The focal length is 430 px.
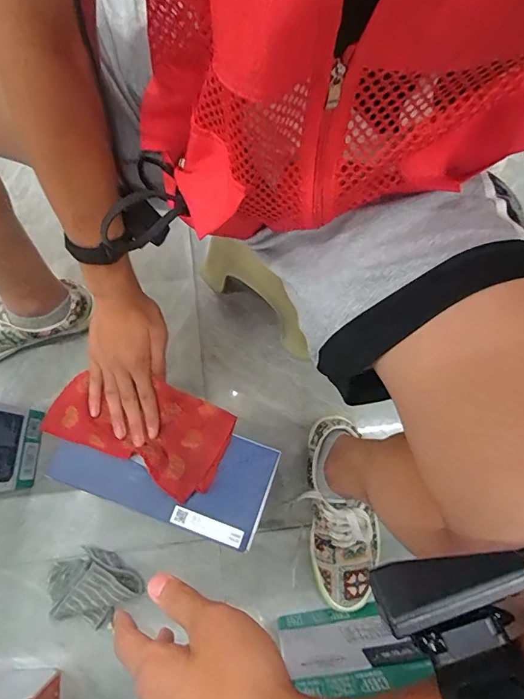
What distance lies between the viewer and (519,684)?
6.44 inches

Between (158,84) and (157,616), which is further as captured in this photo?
(157,616)

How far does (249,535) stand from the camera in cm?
51.4

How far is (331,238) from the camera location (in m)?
0.401

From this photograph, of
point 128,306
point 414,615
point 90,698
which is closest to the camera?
point 414,615

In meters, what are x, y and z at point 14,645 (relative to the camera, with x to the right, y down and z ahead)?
(-0.382, 0.457, 0.649)

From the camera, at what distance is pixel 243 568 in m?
0.689

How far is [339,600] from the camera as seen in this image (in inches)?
25.16

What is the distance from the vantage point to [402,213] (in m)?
0.377

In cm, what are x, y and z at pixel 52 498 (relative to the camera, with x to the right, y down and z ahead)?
(-34.7, 24.6, 70.0)

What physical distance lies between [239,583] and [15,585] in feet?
1.160

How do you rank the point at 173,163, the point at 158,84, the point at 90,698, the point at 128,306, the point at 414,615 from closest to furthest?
1. the point at 414,615
2. the point at 158,84
3. the point at 173,163
4. the point at 128,306
5. the point at 90,698

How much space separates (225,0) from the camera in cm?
20.9

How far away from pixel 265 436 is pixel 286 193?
473 millimetres

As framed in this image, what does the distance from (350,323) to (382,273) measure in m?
0.050

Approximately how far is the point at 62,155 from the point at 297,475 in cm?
57.3

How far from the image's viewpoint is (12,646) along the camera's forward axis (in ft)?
2.127

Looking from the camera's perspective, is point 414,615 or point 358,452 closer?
point 414,615

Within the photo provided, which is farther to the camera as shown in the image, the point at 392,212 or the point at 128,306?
the point at 128,306

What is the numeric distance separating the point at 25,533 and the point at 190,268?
1.750ft

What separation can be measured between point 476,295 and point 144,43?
344mm

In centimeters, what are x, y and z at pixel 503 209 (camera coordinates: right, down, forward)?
(20.2, -11.7, 36.4)

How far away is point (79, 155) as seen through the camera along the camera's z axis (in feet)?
1.226
